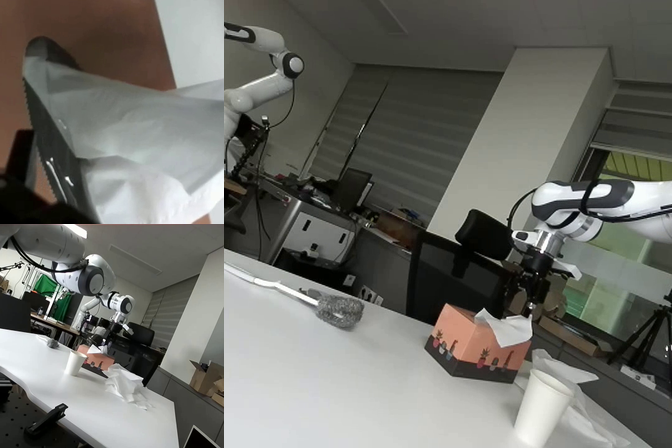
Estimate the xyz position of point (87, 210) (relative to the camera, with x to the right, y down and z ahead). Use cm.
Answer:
(-1.3, 5.0, 20.8)

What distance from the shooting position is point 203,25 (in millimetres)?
325

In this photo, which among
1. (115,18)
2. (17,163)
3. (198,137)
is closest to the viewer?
(17,163)

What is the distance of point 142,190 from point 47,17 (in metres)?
0.10

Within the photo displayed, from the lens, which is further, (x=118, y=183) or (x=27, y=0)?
(x=118, y=183)

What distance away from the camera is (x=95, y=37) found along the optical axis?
7.52 inches

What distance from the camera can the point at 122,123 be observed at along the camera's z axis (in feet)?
0.57

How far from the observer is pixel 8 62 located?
0.19m

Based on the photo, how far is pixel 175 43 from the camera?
0.33 m

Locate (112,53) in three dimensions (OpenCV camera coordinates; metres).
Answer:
(0.000, -0.028, 0.196)

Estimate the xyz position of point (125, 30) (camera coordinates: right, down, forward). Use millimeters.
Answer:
(6, -38, 192)

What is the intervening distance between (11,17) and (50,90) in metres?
0.04

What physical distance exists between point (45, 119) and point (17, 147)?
0.191 ft

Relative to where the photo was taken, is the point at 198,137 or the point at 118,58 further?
the point at 118,58

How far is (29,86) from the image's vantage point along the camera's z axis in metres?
0.19

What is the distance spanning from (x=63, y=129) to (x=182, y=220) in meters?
0.09

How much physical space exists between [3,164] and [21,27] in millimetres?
77

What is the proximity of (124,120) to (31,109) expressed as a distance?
0.05 metres

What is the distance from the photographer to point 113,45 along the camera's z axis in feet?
0.64

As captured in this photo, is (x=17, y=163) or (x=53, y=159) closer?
(x=17, y=163)

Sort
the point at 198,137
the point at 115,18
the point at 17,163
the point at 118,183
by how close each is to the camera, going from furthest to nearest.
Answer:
the point at 118,183 > the point at 115,18 > the point at 198,137 > the point at 17,163

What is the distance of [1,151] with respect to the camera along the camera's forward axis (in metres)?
0.21

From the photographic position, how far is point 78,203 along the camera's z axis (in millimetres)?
206
